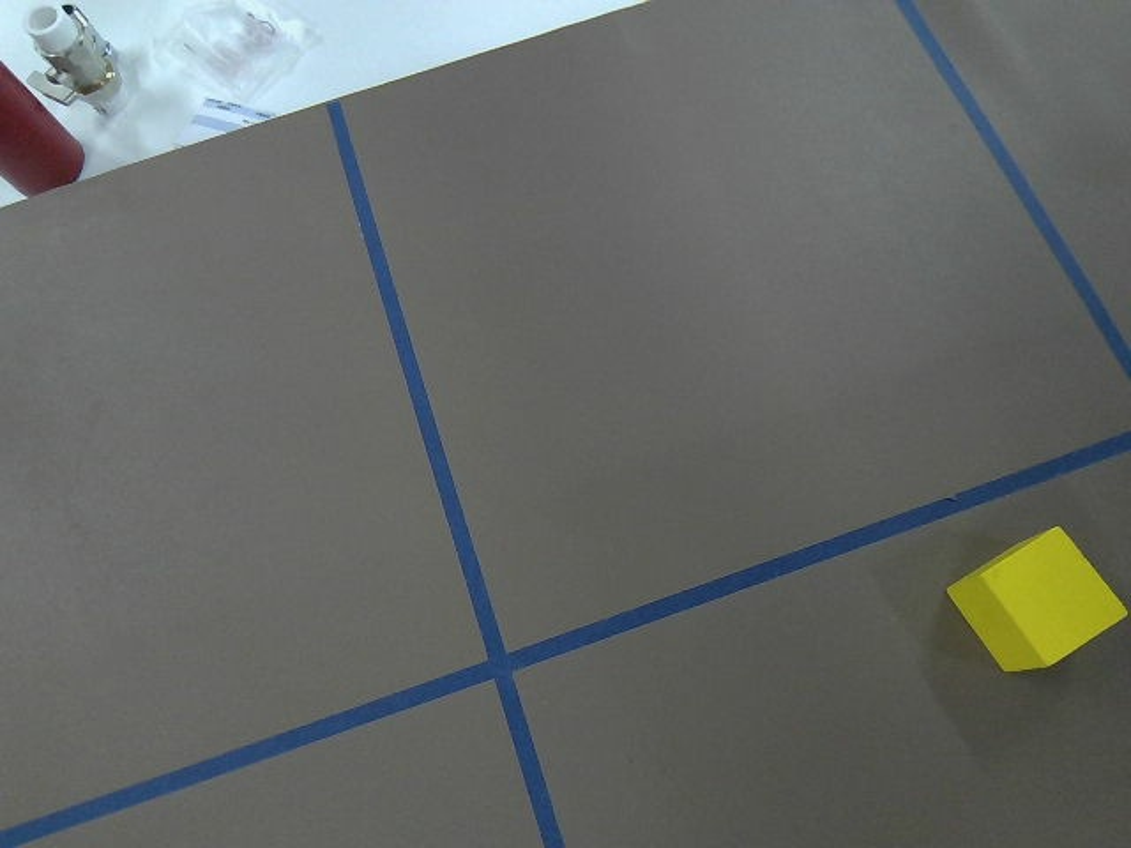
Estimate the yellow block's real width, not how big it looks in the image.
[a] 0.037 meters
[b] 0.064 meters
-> b
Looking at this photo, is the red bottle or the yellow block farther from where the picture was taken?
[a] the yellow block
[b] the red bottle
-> b
